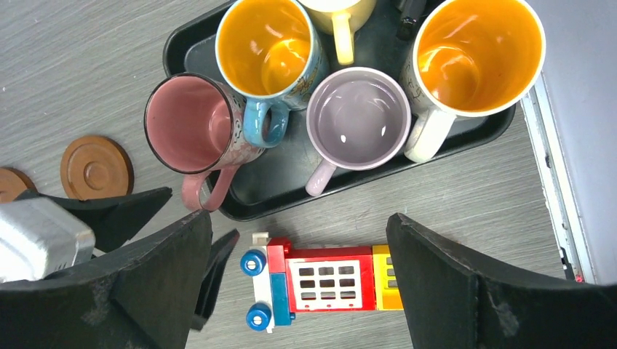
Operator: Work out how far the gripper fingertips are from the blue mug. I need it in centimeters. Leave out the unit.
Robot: 26.9
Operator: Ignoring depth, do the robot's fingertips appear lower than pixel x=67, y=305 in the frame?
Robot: no
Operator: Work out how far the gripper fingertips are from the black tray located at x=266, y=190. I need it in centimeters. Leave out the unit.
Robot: 24.5
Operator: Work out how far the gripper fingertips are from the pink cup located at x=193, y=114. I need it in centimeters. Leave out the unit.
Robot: 23.6
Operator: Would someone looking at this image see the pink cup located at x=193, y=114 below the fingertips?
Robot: no
